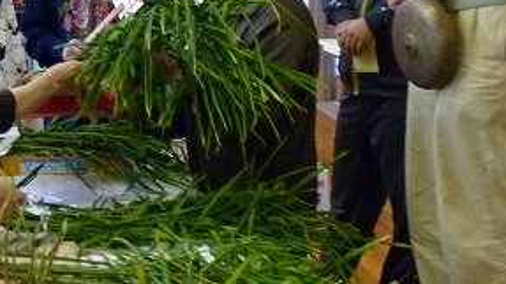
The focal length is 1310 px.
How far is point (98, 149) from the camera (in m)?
2.709
